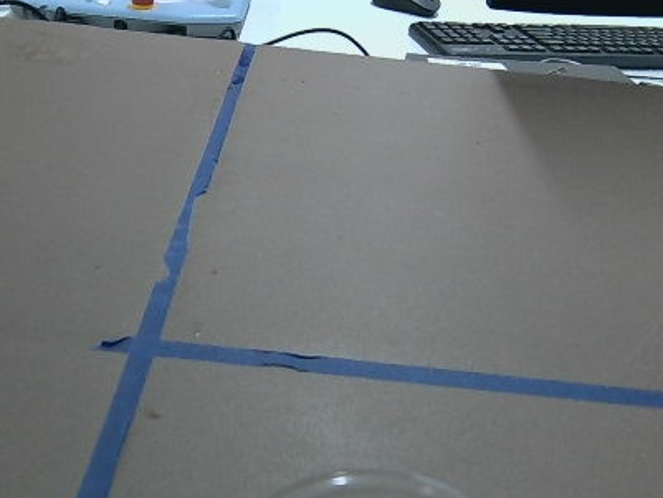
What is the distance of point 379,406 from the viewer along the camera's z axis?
0.302 metres

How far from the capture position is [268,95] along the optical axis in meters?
0.557

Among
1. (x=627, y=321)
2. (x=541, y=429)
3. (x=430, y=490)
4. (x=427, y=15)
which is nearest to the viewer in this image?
(x=430, y=490)

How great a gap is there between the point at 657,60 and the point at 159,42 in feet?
2.378

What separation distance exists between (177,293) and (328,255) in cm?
8.2

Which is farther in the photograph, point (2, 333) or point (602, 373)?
point (602, 373)

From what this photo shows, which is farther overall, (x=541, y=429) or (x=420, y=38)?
(x=420, y=38)

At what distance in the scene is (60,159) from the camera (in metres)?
0.438

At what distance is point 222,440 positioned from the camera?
27.6 cm

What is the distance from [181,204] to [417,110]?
0.226 m

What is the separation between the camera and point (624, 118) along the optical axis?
598mm

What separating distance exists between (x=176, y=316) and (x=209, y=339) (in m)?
0.021

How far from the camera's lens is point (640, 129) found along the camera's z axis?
1.907ft

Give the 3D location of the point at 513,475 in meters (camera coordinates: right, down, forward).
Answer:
(0.065, 0.081, 0.281)

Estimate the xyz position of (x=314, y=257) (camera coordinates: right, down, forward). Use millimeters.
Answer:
(-8, 4, 385)

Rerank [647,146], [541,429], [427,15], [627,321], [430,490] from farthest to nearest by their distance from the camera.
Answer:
[427,15], [647,146], [627,321], [541,429], [430,490]

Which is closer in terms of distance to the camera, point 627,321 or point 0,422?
point 0,422

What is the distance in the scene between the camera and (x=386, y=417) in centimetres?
29.7

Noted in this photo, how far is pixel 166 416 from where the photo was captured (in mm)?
283

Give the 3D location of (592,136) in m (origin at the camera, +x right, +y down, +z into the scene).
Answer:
(0.189, -0.082, 0.562)

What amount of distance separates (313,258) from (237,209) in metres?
0.059

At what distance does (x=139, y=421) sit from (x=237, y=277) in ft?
0.329

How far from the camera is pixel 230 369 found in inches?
12.14
